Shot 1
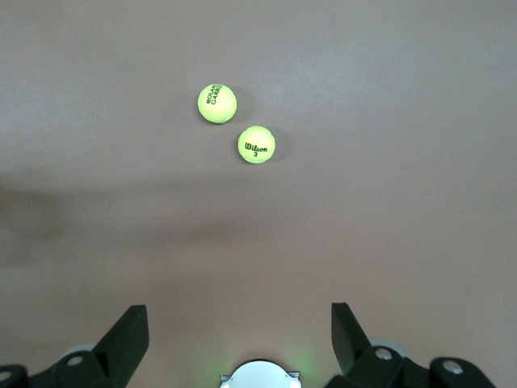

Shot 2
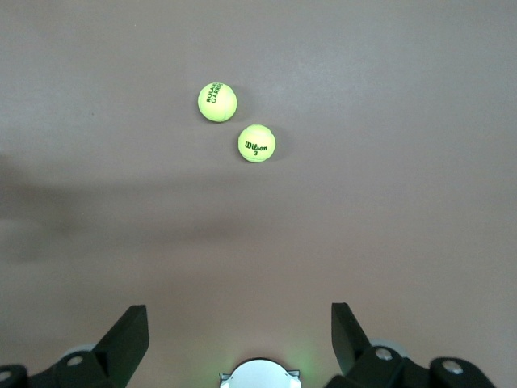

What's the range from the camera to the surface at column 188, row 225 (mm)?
643 millimetres
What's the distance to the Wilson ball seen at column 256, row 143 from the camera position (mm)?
546 millimetres
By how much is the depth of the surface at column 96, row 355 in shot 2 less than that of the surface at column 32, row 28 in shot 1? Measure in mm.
449 millimetres
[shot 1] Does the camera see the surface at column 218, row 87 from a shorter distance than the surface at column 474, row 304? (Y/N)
Y
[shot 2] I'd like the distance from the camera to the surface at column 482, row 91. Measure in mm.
584 millimetres
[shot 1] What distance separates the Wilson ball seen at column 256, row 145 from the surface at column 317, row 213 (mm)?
195 millimetres
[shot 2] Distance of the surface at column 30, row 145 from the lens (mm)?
605 millimetres
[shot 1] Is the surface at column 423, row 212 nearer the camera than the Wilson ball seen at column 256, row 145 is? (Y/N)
N
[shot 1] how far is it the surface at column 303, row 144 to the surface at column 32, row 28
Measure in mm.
538 millimetres
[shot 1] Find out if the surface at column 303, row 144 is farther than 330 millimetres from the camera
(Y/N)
Y
